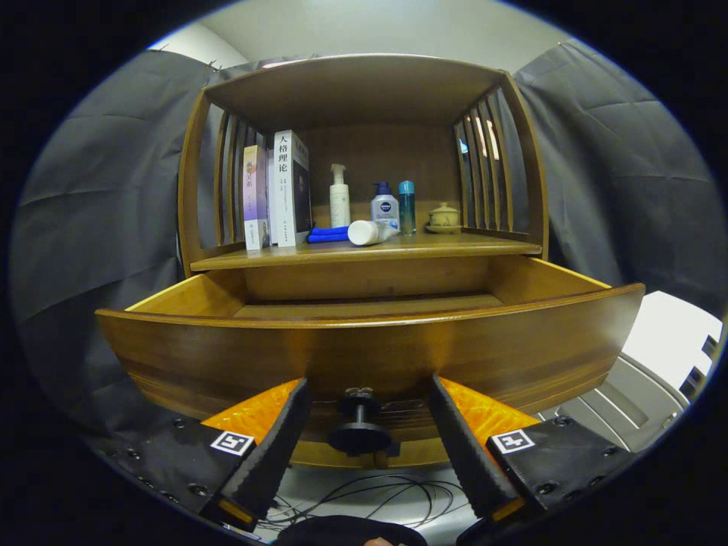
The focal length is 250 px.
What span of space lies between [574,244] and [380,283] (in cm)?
90.1

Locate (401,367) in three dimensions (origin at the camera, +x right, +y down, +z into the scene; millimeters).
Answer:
(22, 63, 135)

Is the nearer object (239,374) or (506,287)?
(239,374)

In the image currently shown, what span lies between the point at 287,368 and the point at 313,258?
19.7 centimetres

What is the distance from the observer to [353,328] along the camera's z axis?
0.424 feet

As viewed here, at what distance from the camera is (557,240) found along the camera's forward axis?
32.53 inches

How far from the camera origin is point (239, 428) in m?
0.075

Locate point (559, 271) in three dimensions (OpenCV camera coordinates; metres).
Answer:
(0.240, -0.005, 0.238)

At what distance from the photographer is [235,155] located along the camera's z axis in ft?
1.408

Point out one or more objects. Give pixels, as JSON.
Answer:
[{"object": "dark round knob", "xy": [359, 428]}]

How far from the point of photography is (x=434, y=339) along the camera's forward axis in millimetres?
131

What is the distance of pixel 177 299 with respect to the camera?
25.5 centimetres

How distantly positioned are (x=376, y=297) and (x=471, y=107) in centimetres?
58.3

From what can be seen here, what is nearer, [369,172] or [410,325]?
[410,325]

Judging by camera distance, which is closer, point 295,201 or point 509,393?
point 509,393

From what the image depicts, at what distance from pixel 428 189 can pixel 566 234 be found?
70.6 centimetres

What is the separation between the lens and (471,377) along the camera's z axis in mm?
138

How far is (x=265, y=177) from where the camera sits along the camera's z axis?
44.2 cm
